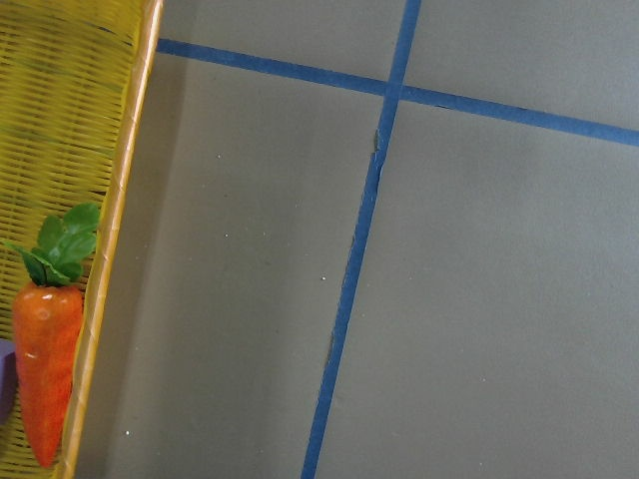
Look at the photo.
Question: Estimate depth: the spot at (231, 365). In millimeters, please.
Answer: roughly 346 millimeters

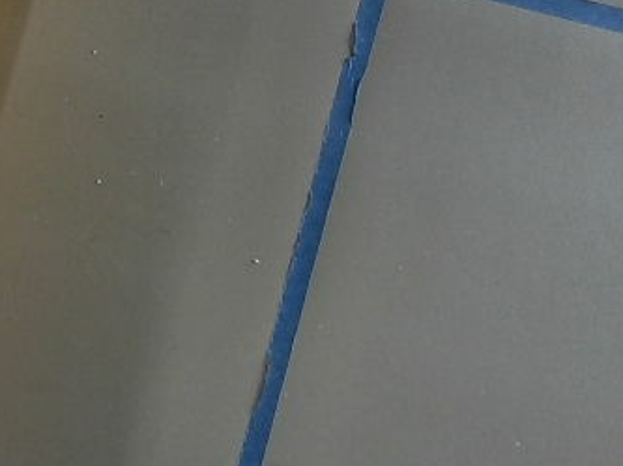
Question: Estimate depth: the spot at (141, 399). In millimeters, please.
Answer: roughly 385 millimeters

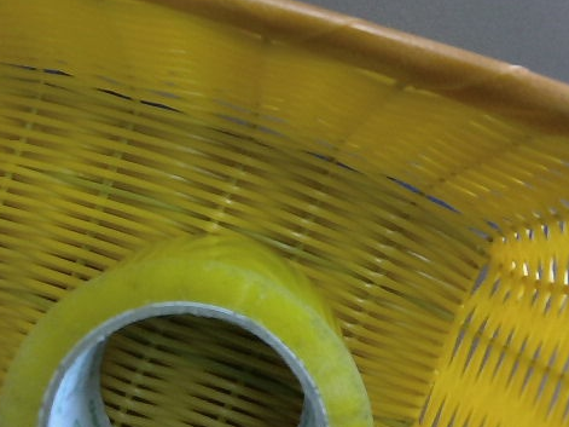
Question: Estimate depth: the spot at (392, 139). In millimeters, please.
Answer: roughly 183 millimeters

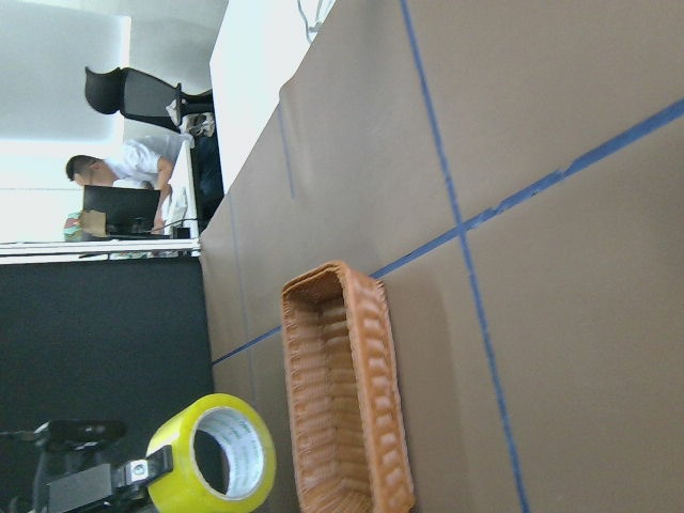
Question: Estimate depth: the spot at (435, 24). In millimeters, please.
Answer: roughly 526 millimeters

